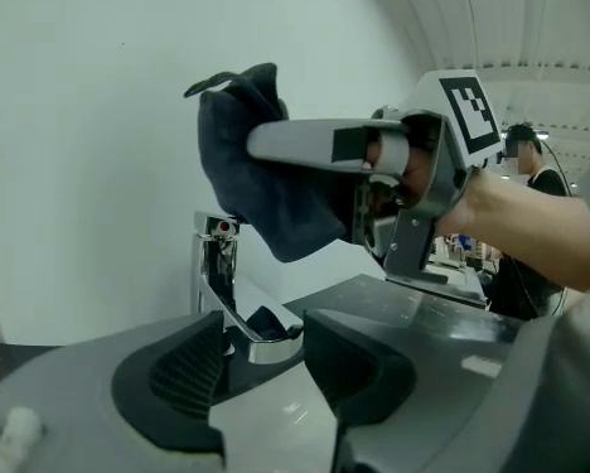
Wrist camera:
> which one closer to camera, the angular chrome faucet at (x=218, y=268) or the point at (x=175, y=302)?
The angular chrome faucet at (x=218, y=268) is nearer.
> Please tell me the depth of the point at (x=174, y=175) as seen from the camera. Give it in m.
0.192 meters from the camera.
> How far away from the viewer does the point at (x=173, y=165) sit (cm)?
Estimated at 18.8 centimeters.
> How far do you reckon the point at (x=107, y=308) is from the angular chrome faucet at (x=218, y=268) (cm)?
It's about 15.1 centimeters.
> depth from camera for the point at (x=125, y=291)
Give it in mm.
About 167 millimeters.
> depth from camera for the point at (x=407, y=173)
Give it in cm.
Its depth is about 12.5 centimeters.
